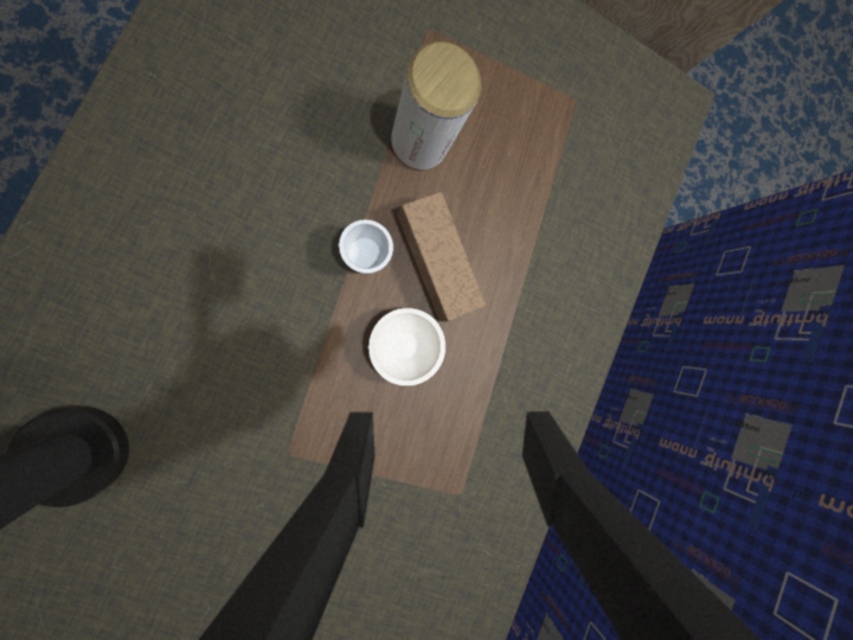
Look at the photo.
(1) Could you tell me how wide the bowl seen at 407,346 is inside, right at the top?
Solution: 7.2 cm
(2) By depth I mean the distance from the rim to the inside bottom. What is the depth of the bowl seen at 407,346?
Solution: 2.8 cm
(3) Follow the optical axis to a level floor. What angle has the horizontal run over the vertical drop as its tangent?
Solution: 12°
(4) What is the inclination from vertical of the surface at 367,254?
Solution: 90°
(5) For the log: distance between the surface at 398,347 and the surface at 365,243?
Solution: 12.2 cm
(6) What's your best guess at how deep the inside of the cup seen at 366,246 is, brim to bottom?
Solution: 3.7 cm
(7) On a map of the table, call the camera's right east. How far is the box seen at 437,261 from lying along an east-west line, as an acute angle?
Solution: 68°
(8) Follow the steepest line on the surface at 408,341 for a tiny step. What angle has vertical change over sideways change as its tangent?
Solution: 1°
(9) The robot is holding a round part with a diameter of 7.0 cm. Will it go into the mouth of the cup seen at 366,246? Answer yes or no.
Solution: No
